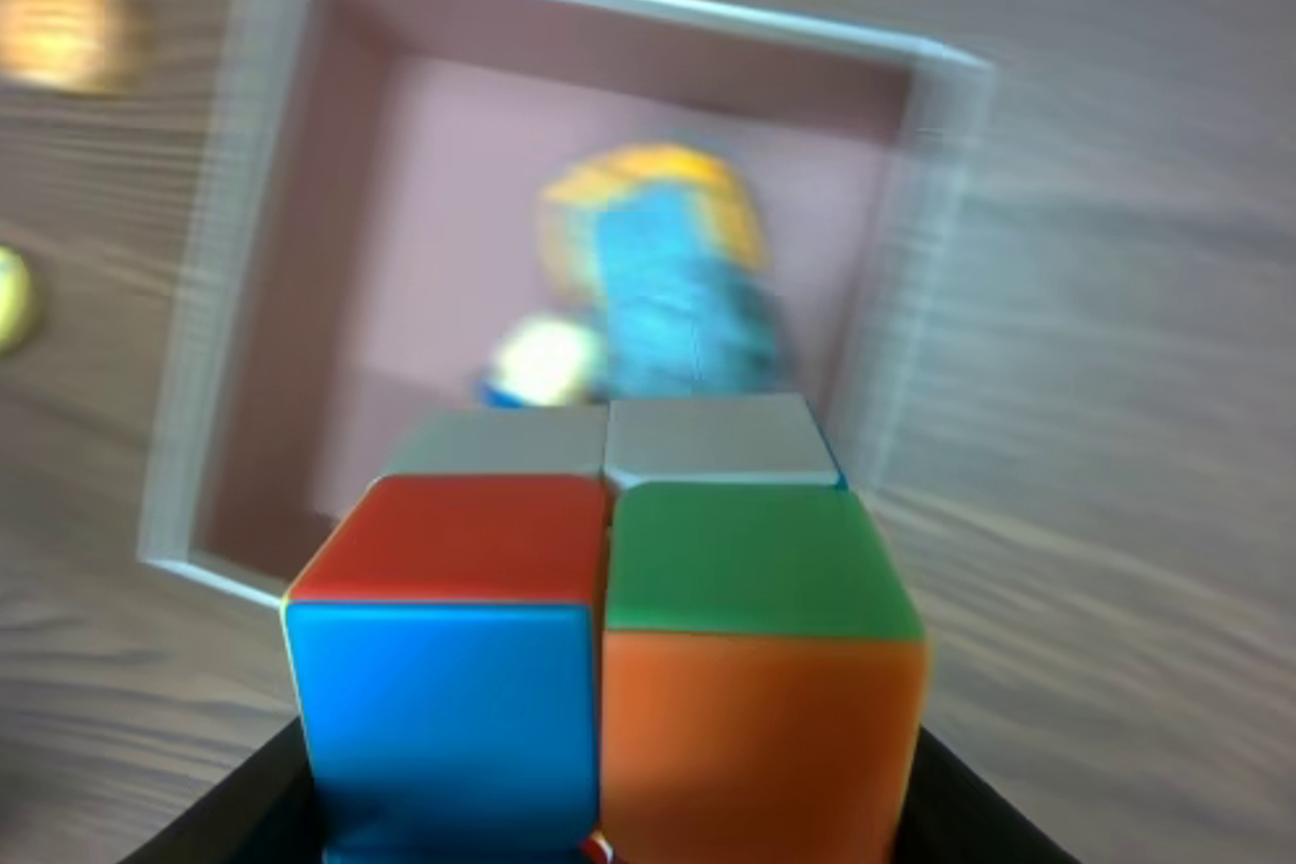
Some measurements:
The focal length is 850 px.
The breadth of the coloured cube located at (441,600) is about 1.0 inches.
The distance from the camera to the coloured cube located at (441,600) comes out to 2.6 inches.
